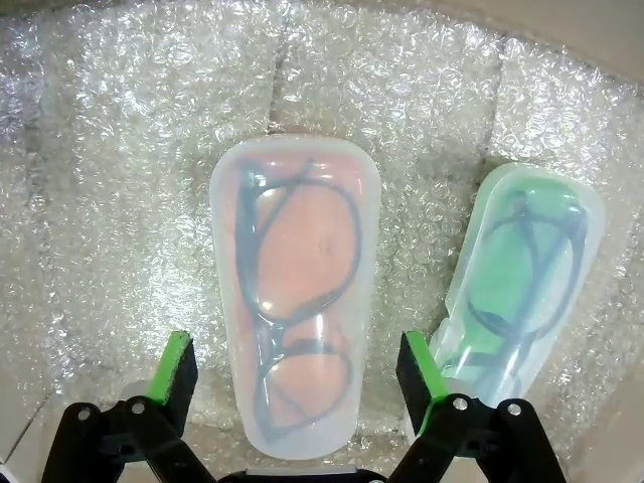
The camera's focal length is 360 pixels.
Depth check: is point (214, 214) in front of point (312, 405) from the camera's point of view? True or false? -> True.
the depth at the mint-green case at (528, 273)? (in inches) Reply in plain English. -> Around 5.5 in.
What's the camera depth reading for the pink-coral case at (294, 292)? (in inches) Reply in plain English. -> I'd say 6.0 in.
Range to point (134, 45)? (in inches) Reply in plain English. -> It's about 4.6 in away.
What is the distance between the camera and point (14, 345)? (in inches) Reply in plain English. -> 5.3 in.
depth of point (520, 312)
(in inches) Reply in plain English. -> That's 5.7 in.
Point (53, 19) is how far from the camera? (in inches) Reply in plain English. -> Looks like 4.1 in.
